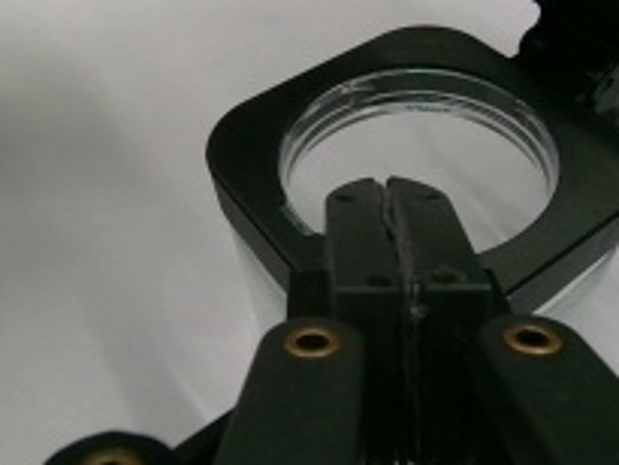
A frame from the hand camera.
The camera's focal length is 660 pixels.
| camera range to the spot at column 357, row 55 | 15.6 centimeters |
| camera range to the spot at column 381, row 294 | 7.7 centimeters |
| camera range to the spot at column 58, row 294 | 22.2 centimeters |
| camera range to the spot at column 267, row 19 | 31.1 centimeters |
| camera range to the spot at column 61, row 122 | 27.6 centimeters |
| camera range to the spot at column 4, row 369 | 20.6 centimeters |
